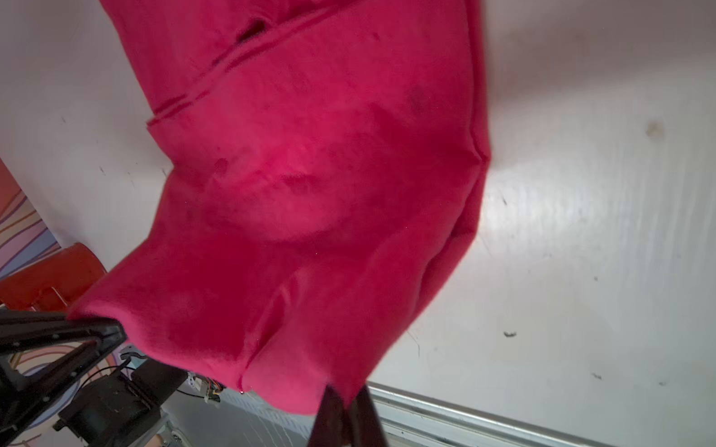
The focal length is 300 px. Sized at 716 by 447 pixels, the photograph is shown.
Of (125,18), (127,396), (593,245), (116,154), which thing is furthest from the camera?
(127,396)

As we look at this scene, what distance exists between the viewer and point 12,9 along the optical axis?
279 millimetres

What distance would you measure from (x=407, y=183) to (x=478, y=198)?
3.6 centimetres

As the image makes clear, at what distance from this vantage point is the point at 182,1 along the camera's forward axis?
17.4 centimetres

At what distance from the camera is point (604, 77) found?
0.12 m

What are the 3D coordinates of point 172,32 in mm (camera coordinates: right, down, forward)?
(-117, -113, 186)

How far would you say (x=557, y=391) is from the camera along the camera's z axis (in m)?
0.20

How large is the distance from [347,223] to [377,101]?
0.07 meters

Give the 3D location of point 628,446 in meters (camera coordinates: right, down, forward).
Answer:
(0.177, 0.137, 0.207)

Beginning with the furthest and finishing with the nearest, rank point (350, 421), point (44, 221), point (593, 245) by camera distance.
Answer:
point (44, 221)
point (593, 245)
point (350, 421)

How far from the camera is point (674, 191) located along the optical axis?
129mm

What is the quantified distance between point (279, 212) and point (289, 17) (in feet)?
0.35

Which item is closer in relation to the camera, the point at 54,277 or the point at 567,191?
the point at 567,191

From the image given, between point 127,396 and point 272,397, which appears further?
point 127,396

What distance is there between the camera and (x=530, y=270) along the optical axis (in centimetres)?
17.0

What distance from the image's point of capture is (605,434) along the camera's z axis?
0.685 ft

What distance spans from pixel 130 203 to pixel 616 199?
42.5 cm

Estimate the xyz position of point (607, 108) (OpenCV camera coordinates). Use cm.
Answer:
(9.9, -4.3, 12.6)

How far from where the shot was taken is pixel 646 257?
14.3 centimetres

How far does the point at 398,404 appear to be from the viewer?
27.6cm

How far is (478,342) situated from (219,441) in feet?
2.08

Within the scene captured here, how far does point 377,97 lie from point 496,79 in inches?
2.10

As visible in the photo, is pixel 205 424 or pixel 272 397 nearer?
pixel 272 397
